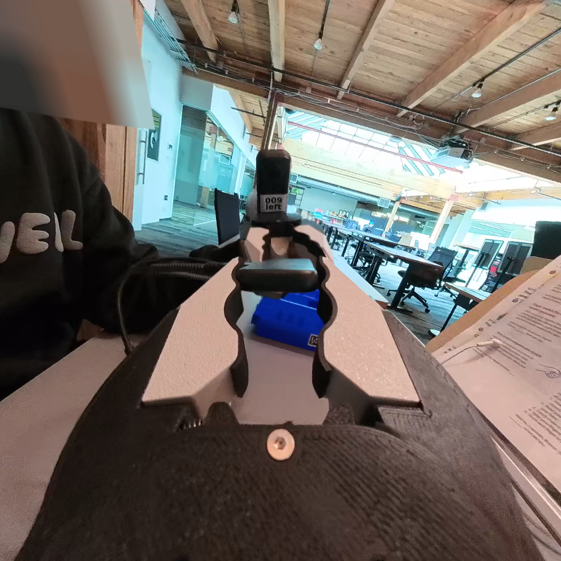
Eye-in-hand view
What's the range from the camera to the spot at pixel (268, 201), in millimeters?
335 millimeters.

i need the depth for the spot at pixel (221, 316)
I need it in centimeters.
8.8 centimeters.

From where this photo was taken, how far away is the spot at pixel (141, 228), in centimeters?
412.9 centimeters.

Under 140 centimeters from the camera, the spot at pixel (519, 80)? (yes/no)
No.

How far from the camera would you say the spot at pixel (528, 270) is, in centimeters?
157.1 centimeters.

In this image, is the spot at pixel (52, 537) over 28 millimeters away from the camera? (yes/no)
Yes.

